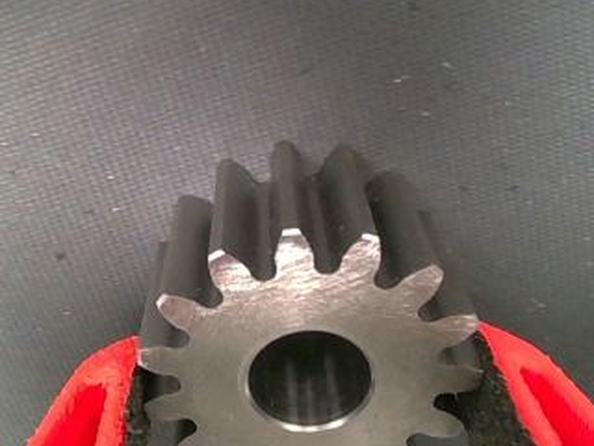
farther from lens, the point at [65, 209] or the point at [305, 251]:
The point at [65, 209].
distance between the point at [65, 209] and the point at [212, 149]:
2.4 cm.
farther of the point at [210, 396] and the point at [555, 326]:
The point at [555, 326].
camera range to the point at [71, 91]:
9.5 cm.
